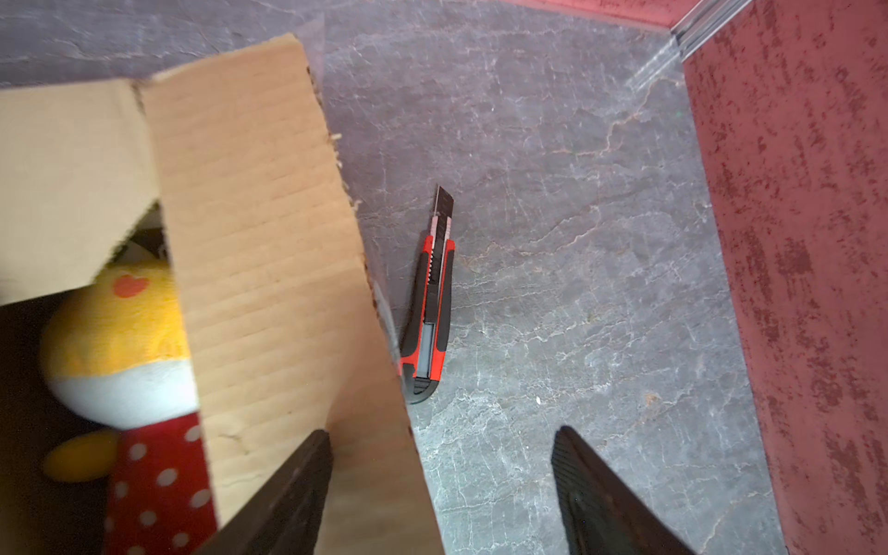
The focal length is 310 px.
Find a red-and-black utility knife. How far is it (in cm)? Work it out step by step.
Position in the image: (423, 343)
Edges: (412, 403), (452, 197)
Span in pixels = √((452 - 412)² + (403 - 197)²) = 210 px
Real span ≈ 18.1 cm
Depth = focal length · real span / span in pixels = 310 · 18.1 / 210 = 26.7 cm
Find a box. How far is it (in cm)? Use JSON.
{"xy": [211, 137], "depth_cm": 11.4}
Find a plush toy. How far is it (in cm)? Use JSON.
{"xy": [115, 359], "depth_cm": 14.9}
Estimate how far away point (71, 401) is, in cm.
15.2
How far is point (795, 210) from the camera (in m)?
0.37
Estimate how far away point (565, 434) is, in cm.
8.7
